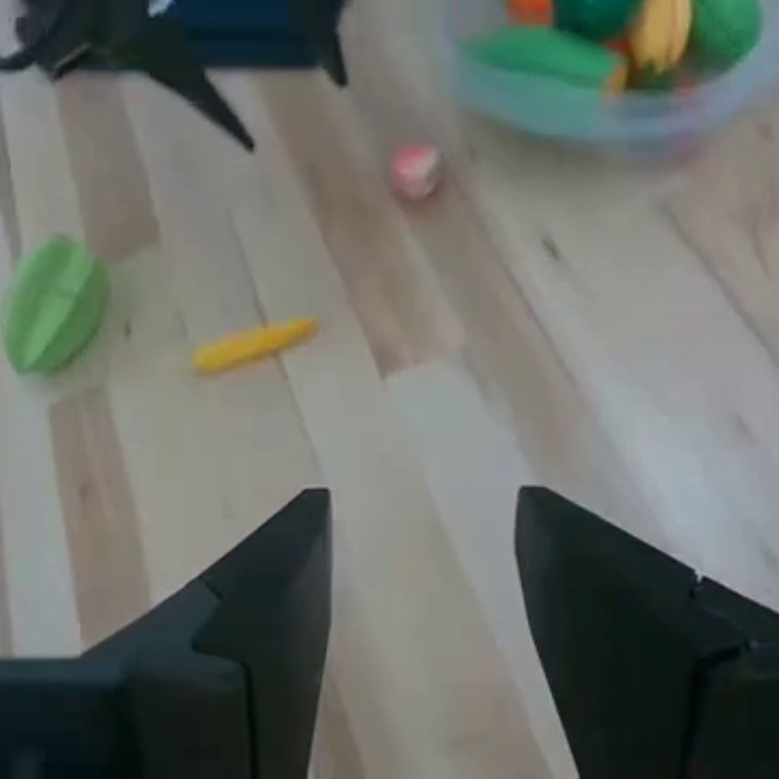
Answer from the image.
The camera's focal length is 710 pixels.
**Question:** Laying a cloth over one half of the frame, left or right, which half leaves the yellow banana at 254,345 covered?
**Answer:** left

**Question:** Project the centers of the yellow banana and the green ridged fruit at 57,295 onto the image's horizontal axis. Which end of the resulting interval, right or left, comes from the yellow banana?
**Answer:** right

